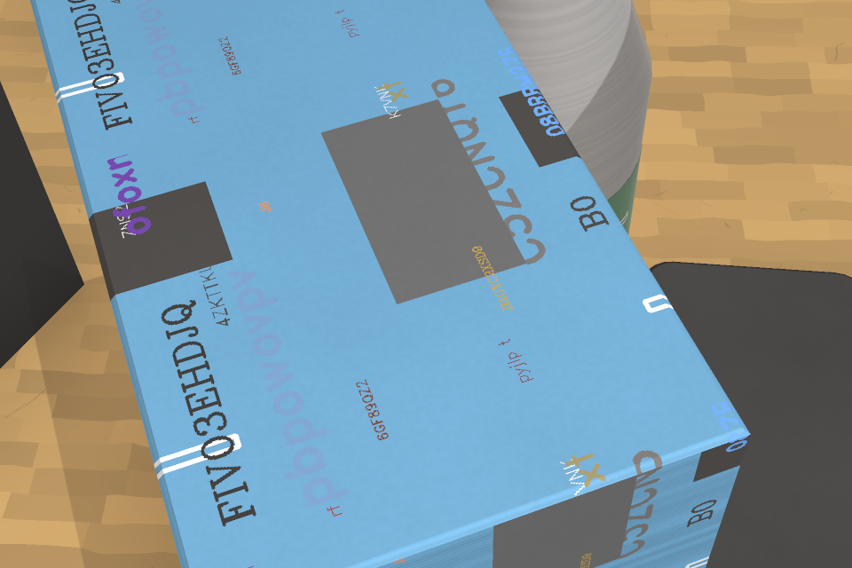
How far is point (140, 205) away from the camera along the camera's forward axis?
15.8 cm

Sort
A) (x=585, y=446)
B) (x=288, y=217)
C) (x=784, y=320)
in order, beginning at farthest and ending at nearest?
1. (x=784, y=320)
2. (x=288, y=217)
3. (x=585, y=446)

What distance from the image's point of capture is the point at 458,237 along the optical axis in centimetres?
15.4

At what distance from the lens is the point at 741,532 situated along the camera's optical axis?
357 mm

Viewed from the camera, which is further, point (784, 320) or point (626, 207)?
point (784, 320)

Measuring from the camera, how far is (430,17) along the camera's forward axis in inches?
7.02

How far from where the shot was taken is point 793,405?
381 millimetres

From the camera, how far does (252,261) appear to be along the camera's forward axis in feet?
0.500

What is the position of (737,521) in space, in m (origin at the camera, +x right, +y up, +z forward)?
(0.089, -0.068, 0.359)

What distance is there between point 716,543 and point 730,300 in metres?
0.087

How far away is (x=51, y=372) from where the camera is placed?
0.408 metres

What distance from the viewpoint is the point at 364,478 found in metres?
0.134

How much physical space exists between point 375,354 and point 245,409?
0.63 inches

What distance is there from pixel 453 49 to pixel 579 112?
98 mm

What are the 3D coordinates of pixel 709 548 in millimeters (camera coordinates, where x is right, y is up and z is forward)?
(36, -33, 158)

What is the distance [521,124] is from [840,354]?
0.259 meters

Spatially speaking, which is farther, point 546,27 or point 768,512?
point 768,512

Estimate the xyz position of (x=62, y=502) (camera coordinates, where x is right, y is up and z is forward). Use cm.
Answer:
(-11.0, -6.6, 37.9)

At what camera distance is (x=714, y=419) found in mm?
137

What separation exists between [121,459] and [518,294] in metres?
0.267

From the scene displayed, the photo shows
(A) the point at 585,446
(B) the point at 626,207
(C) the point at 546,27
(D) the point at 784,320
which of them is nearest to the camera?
(A) the point at 585,446

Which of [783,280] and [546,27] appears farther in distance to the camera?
[783,280]
